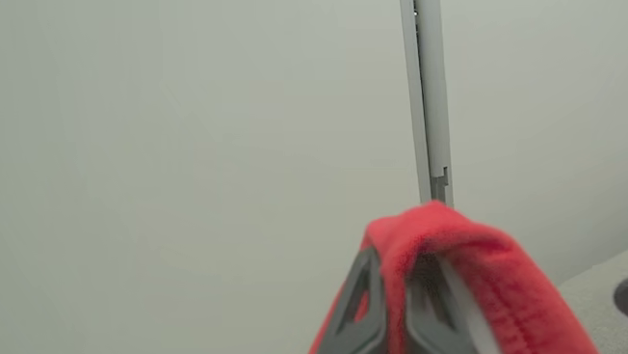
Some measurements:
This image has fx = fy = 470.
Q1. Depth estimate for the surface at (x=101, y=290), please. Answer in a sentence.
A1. The surface at (x=101, y=290) is at a depth of 23.7 inches.

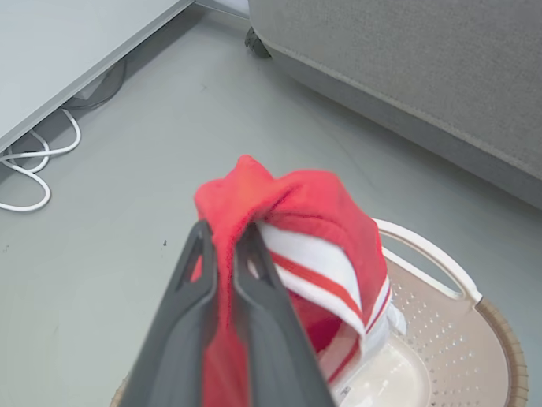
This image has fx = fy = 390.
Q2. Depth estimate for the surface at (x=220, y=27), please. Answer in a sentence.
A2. The surface at (x=220, y=27) is at a depth of 30.5 inches.

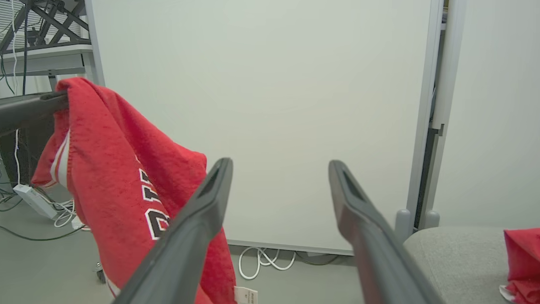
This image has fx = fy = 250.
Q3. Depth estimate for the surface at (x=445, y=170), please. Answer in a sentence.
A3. The surface at (x=445, y=170) is at a depth of 26.1 inches.

